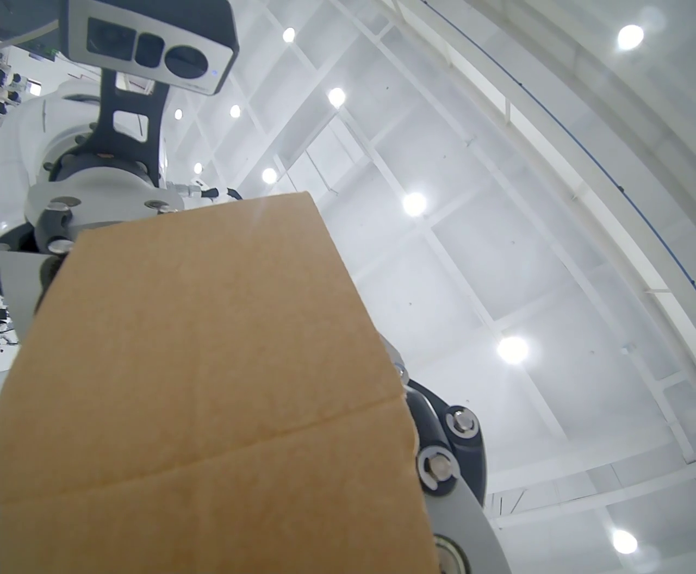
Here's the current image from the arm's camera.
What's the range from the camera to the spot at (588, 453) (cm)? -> 417 centimetres
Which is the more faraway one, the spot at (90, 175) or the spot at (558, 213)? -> The spot at (558, 213)
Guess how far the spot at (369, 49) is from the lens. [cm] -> 516 centimetres
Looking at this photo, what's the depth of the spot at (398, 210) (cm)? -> 562 centimetres
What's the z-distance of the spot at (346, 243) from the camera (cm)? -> 627 centimetres
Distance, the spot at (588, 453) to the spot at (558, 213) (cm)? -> 419 centimetres
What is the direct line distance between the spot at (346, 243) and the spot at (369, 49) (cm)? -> 405 centimetres
